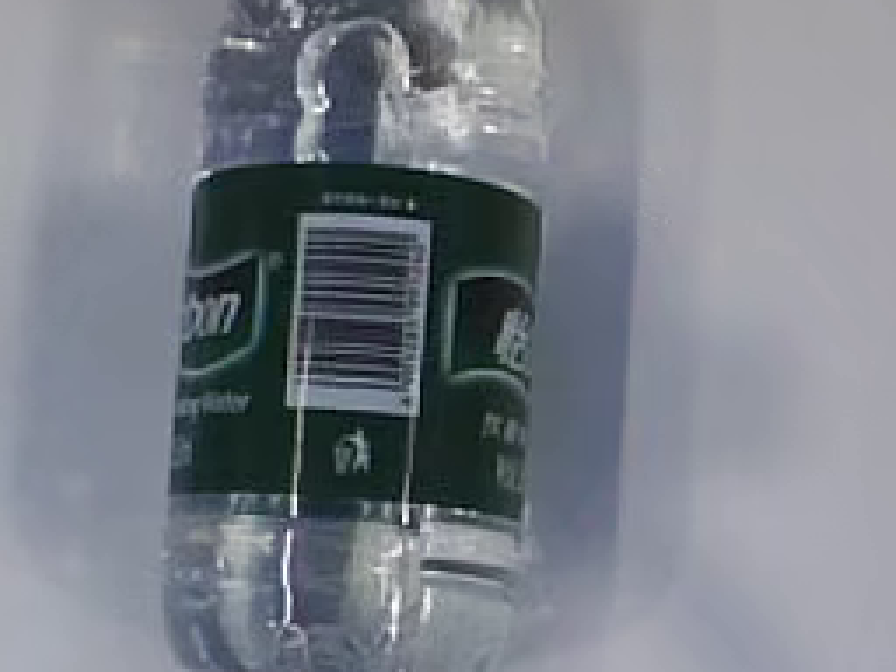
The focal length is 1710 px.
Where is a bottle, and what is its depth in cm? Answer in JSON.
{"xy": [348, 530], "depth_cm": 26.5}
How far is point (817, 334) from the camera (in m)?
0.314
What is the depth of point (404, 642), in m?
0.270
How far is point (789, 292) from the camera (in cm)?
31.6
